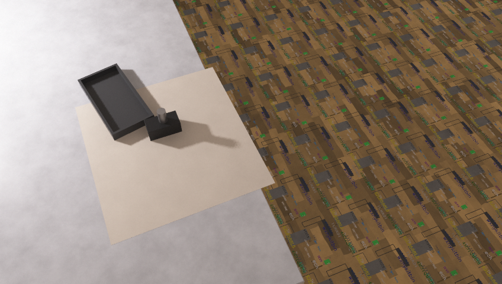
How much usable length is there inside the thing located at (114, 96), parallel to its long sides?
around 22.4 centimetres
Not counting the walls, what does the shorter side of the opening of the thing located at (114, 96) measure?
around 10.7 centimetres
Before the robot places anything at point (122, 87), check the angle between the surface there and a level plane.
around 0 degrees
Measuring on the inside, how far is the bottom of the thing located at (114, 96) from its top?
around 1.8 centimetres
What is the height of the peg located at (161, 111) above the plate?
around 3.7 centimetres
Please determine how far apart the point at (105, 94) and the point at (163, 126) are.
around 23.1 centimetres
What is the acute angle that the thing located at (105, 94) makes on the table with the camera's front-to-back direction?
around 36 degrees
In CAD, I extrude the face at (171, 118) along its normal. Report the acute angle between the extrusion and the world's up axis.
around 0 degrees
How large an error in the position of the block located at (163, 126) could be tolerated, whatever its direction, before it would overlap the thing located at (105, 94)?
around 1.0 centimetres
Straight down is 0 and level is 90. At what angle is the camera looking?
around 36 degrees
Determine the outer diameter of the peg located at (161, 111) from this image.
around 2.3 centimetres
